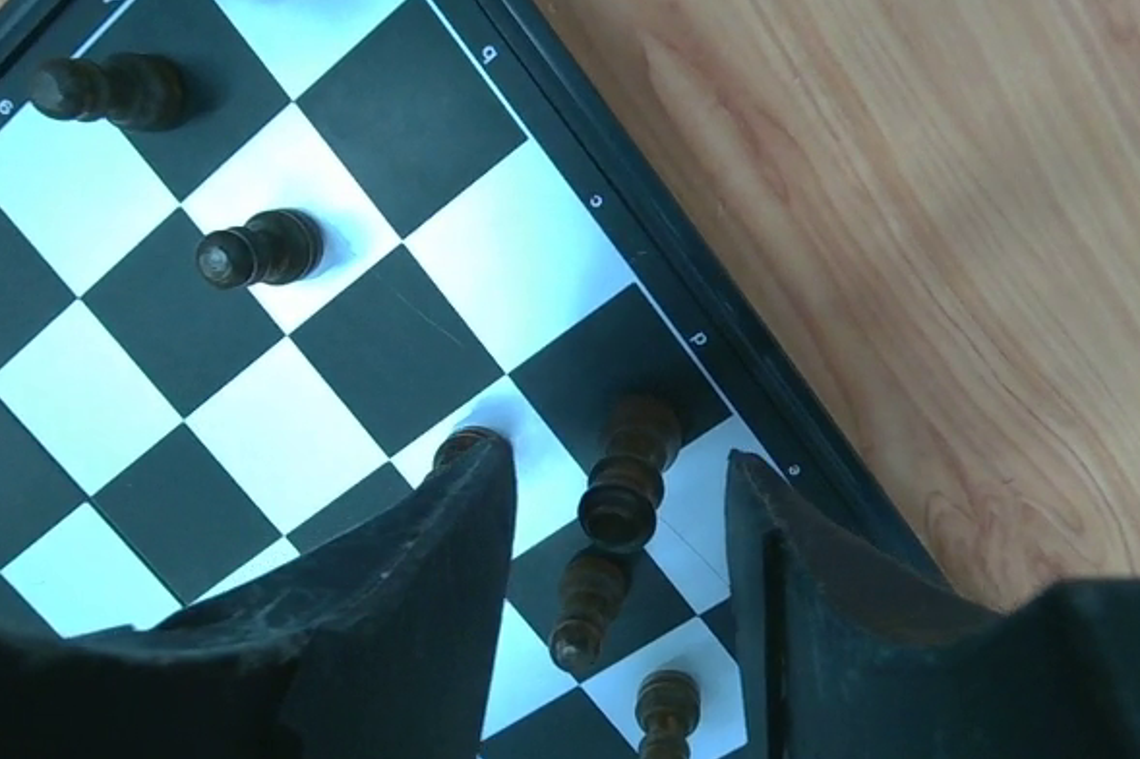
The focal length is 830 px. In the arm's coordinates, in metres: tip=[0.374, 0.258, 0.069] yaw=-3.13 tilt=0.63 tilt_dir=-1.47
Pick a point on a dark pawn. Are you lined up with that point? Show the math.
Dark pawn: at (262, 252)
Spot straight below the gripper: (616, 463)
Offset right in the image: about -0.069 m
Offset up in the image: about 0.037 m
Image right, in the arm's axes = (cos(yaw), sin(yaw)) = (cos(-3.13), sin(-3.13)) = (-1.000, -0.012)
Image up, in the arm's axes = (-sin(yaw), cos(yaw)) = (0.012, -1.000)
Move = offset right * image right + offset up * image up = -0.069 * (-1.000, -0.012) + 0.037 * (0.012, -1.000) = (0.069, -0.036) m
Goal = tip + move = (0.374, 0.258) + (0.069, -0.036) = (0.443, 0.222) m
Length of the move = sqrt(0.069^2 + (-0.036)^2) = 0.078 m
Lined up (within 0.02 m)? 0.078 >= 0.02, so no
